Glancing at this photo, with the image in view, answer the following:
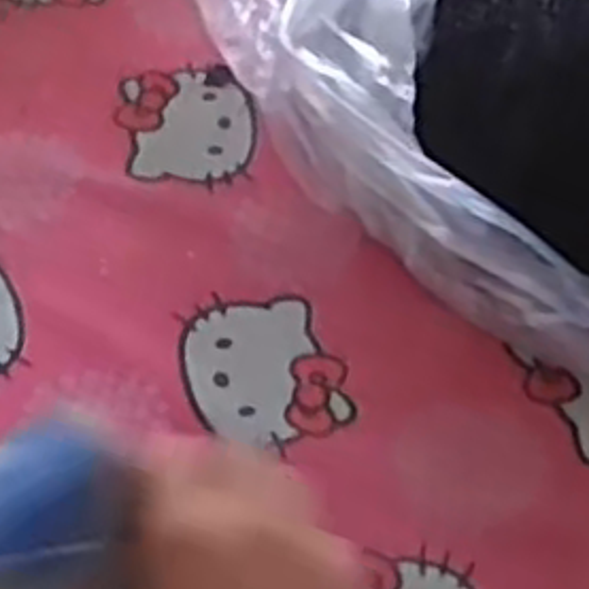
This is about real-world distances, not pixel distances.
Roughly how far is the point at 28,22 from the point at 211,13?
0.395 ft

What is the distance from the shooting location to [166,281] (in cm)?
66.8

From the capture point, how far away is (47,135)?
0.723 meters

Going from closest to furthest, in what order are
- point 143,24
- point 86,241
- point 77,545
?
point 77,545 → point 86,241 → point 143,24

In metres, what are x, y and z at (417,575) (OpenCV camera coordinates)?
(0.053, 0.120, 0.589)

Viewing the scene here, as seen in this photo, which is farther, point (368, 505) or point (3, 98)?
point (3, 98)

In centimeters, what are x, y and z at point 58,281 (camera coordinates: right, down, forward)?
(-11.6, -0.7, 66.8)

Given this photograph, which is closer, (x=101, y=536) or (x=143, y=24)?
(x=101, y=536)

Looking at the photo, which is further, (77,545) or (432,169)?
(432,169)

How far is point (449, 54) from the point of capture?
25.39 inches

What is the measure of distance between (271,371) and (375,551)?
0.102 metres

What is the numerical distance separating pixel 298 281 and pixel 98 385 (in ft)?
0.363

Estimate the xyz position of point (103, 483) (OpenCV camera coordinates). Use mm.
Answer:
(-64, 63, 463)

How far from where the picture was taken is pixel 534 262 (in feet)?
1.907

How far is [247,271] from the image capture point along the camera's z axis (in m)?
0.674

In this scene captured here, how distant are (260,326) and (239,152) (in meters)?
0.113

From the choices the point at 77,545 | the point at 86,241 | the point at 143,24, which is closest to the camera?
the point at 77,545

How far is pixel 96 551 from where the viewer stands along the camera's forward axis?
1.507ft

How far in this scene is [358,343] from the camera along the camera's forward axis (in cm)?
65.3

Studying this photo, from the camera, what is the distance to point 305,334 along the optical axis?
0.655 m

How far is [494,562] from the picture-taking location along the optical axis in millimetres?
591

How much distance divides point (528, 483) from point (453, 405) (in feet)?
0.166
